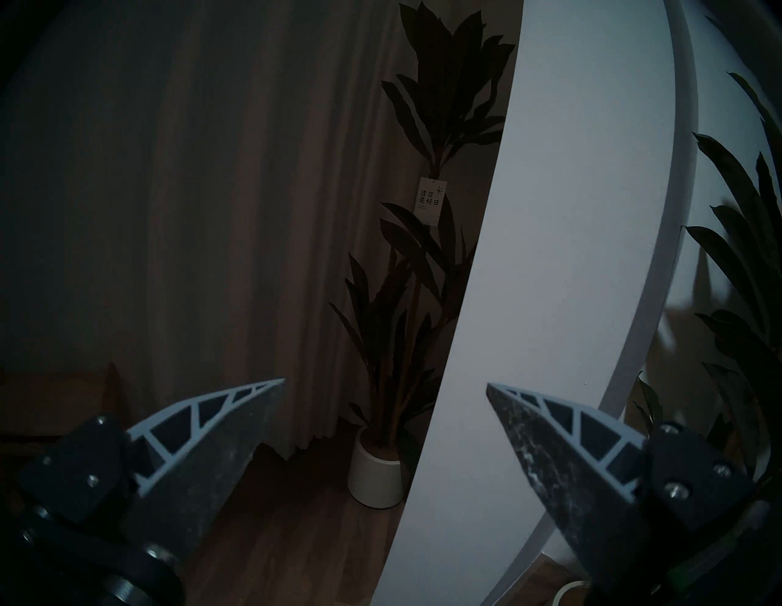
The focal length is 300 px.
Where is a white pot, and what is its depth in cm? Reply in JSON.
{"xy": [375, 478], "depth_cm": 91.7}
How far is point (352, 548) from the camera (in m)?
0.795
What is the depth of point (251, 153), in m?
0.766
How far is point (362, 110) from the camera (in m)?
0.921
